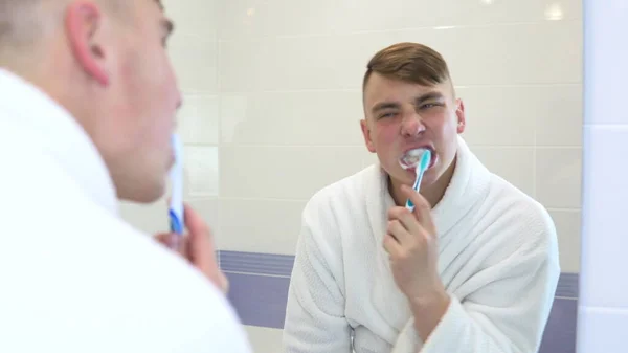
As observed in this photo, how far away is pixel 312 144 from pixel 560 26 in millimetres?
406

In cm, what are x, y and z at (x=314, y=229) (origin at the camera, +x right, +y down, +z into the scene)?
(0, 9, 101)

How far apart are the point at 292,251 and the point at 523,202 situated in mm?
371

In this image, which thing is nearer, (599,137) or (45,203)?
(45,203)

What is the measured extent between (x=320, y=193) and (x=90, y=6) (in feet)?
1.96

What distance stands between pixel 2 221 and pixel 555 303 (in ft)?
2.48

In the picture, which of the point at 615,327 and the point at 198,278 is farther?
the point at 615,327

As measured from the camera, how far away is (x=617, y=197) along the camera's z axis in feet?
2.62

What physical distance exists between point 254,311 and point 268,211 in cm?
17

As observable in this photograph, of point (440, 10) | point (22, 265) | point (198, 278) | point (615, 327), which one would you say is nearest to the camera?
point (22, 265)

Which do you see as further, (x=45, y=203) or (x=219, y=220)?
(x=219, y=220)

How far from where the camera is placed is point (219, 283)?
54 centimetres

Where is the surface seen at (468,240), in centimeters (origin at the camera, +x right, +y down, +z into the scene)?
(23, 10, 93)

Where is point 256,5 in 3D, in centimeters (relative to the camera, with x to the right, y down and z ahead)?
(-10, -29, 104)

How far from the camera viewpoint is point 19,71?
1.46ft

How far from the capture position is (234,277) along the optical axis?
41.1 inches

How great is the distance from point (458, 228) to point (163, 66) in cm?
57

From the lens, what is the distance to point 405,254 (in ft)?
2.94

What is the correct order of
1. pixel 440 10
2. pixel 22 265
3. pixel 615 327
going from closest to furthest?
pixel 22 265 < pixel 615 327 < pixel 440 10

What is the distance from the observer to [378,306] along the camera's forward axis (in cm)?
96

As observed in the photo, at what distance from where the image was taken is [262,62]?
104 cm

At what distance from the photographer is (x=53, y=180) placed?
35cm

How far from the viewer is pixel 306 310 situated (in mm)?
987
